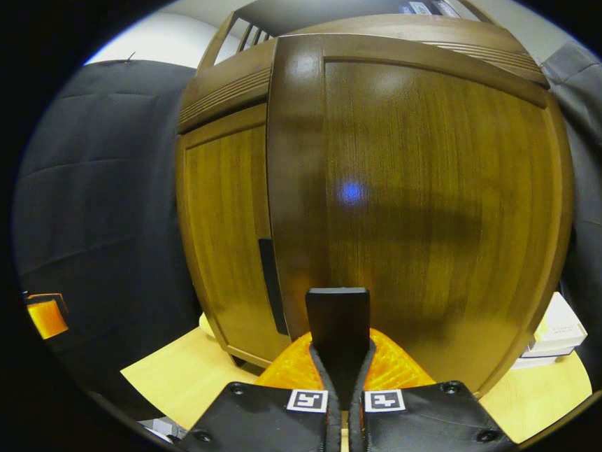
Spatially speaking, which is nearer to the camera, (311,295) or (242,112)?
(311,295)

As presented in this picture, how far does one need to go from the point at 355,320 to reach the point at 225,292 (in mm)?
302

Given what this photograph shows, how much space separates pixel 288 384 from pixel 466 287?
7.16 inches

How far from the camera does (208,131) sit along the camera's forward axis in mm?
293

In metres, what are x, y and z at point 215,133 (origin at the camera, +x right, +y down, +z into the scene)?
(-0.131, -0.151, 0.288)

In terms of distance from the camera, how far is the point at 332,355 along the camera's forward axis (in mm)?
105

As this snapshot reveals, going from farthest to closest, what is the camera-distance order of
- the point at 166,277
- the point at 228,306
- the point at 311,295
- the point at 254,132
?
the point at 166,277
the point at 228,306
the point at 254,132
the point at 311,295

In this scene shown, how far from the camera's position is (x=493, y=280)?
145mm

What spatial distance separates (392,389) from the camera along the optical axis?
0.064 m

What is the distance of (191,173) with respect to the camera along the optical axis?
0.329 m

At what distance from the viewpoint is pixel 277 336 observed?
324 millimetres

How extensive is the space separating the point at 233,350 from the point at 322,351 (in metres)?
0.409

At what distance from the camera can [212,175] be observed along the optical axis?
308 millimetres

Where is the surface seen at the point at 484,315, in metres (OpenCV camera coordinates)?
(0.181, 0.104, 0.153)

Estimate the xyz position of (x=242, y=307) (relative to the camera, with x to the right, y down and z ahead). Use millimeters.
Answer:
(-103, 151, 345)

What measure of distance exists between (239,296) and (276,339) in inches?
3.94

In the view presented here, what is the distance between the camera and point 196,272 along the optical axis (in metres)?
0.381

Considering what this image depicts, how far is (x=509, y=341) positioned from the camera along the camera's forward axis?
0.456 ft

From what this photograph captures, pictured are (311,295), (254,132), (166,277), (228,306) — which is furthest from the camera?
(166,277)

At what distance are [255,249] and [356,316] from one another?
0.682 ft

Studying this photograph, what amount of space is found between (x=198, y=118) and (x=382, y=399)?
16.83 inches

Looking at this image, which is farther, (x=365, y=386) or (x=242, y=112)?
(x=242, y=112)

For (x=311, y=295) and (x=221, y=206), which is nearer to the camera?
(x=311, y=295)
